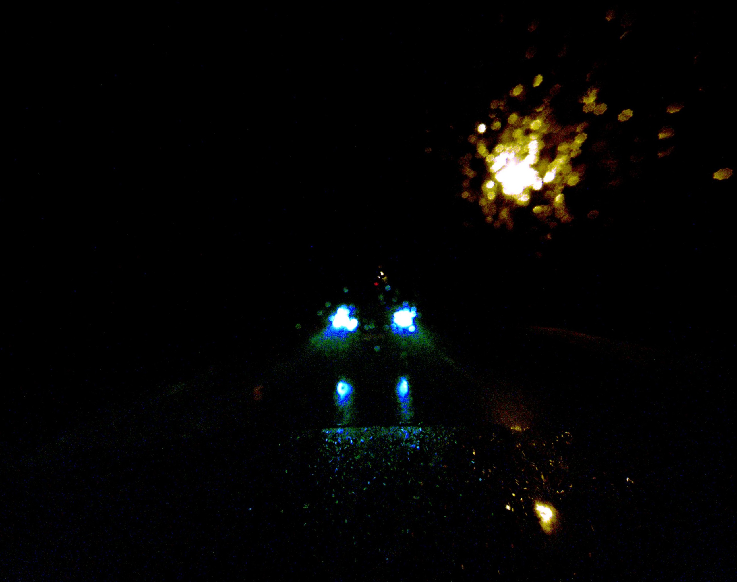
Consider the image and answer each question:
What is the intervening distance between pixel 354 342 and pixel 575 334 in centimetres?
795

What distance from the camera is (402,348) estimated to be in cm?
593

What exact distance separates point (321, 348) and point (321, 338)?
5.21 ft

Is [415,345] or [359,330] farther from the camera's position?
[415,345]

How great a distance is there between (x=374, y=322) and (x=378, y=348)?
0.60 m

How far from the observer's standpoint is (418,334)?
30.4ft

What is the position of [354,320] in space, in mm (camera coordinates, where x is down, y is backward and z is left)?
(617, -5900, 342)

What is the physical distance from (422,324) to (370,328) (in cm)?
664

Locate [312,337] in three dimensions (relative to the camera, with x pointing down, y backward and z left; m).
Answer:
(1.52, -8.96, 2.00)

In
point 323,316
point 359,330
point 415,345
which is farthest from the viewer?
point 323,316

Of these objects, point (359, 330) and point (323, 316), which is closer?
point (359, 330)

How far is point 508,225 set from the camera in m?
15.0

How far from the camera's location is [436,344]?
764 cm

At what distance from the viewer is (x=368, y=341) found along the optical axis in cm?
563

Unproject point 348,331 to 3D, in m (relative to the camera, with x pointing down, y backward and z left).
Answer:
(0.83, -5.70, 0.47)

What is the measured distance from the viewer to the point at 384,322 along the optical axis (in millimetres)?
5849

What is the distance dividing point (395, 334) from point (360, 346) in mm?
841

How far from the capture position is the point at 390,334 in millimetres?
5763

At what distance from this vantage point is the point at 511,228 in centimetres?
1451

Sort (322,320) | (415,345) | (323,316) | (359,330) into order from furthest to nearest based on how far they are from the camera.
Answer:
(323,316), (322,320), (415,345), (359,330)

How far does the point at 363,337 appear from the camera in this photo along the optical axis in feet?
18.9

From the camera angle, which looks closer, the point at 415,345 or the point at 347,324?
the point at 347,324

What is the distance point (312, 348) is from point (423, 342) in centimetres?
334
